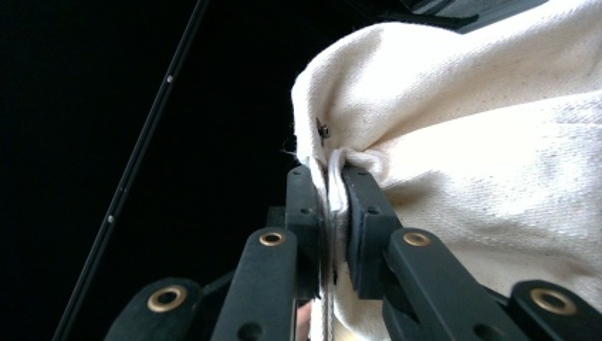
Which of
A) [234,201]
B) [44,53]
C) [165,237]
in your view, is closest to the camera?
[44,53]

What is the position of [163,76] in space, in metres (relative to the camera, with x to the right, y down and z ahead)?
(-0.503, -0.347, 1.133)

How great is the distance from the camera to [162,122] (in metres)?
1.146

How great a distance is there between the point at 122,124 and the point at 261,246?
3.909ft

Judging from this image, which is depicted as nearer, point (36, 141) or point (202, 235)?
point (36, 141)

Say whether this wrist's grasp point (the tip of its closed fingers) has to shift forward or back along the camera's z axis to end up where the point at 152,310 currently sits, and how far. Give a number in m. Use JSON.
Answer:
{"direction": "back", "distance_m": 0.059}

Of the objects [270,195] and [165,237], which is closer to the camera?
[165,237]

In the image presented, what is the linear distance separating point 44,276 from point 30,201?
0.250m

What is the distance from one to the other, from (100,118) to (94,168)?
6.70 inches

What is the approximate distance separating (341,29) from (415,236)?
1698 mm

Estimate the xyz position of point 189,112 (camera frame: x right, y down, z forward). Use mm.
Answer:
(-431, -222, 1199)

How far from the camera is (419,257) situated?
0.064 m

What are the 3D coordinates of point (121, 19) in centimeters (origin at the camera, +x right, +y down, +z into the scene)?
(-61.8, -52.1, 105.7)

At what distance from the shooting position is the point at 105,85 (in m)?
1.044

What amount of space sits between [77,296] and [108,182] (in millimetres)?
395

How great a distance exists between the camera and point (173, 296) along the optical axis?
2.30 inches

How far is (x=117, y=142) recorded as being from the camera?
3.511ft

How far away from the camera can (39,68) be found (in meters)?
0.959

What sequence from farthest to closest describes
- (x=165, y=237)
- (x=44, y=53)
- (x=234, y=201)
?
1. (x=234, y=201)
2. (x=165, y=237)
3. (x=44, y=53)

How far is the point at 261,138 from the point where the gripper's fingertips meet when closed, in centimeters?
128.0

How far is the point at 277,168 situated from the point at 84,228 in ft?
2.495

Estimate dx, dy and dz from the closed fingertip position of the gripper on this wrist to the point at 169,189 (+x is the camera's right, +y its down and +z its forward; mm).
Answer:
(-508, 68, 1064)

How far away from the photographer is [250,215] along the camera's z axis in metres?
1.360

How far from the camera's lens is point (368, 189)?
90mm

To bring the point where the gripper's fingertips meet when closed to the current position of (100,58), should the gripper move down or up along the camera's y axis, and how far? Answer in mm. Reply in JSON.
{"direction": "up", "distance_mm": 382}

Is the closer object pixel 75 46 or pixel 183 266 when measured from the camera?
pixel 75 46

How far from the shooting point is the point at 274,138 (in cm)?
140.4
